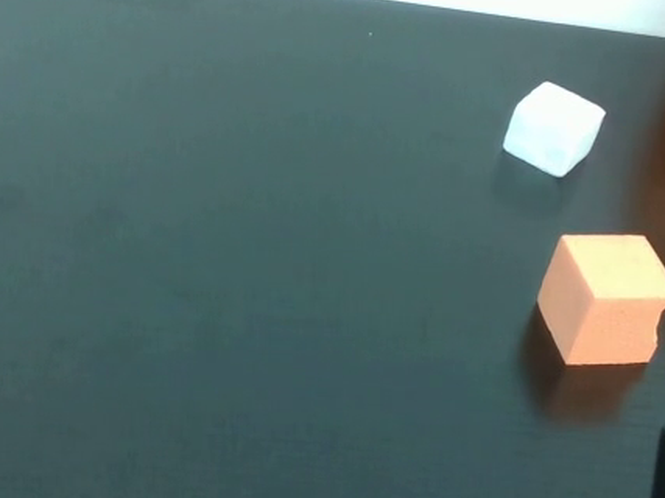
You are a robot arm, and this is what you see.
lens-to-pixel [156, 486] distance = 31 centimetres
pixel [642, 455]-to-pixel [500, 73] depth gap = 22 centimetres
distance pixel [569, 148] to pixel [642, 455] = 18 centimetres
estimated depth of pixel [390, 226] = 44 centimetres
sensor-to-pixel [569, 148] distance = 48 centimetres
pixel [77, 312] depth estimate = 37 centimetres
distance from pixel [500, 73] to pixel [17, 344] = 34 centimetres
